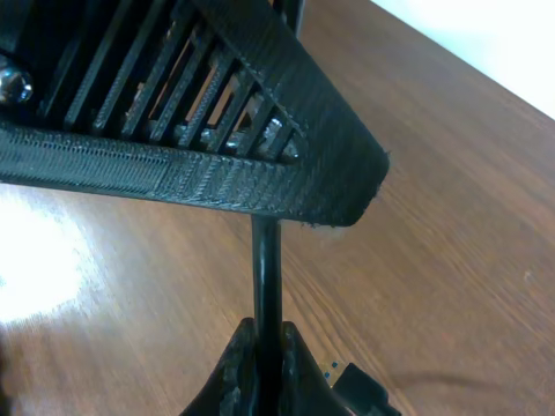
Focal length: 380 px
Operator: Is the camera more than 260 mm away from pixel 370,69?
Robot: yep
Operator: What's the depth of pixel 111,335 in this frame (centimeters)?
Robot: 42.8 cm
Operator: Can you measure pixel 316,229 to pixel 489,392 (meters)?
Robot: 0.240 m
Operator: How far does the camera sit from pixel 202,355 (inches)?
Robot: 16.0 in
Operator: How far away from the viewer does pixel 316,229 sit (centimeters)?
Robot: 46.1 cm
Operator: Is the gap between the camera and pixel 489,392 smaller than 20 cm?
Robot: nope
